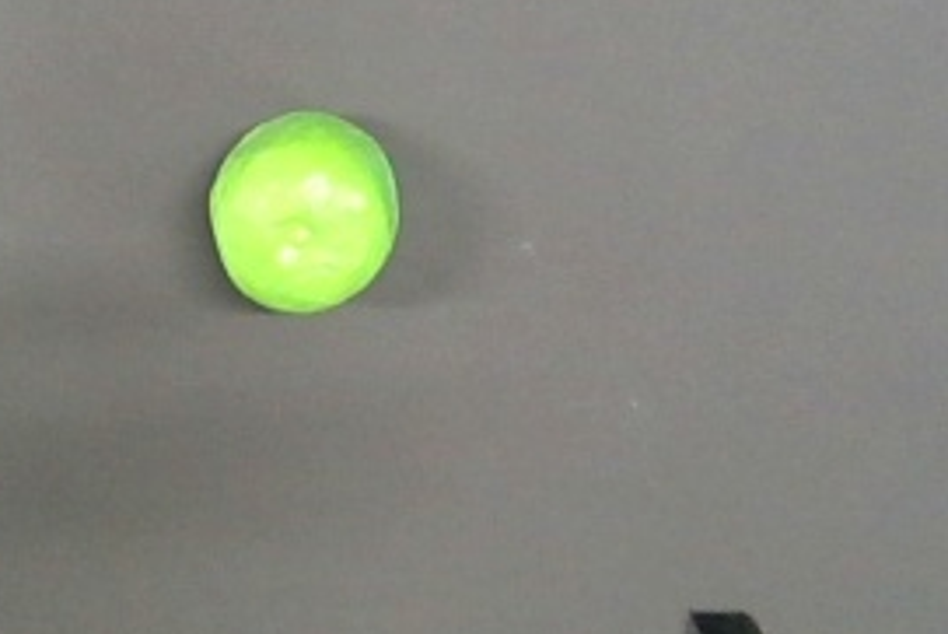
Q1. Can you confirm whether the apple is wider than 2 inches? Write 1 for yes and 0 for no.
A1. 1

Q2. To get the apple to the horizontal middle of the wrist-camera image, which way does it need to be moved sideways?
A2. Right.

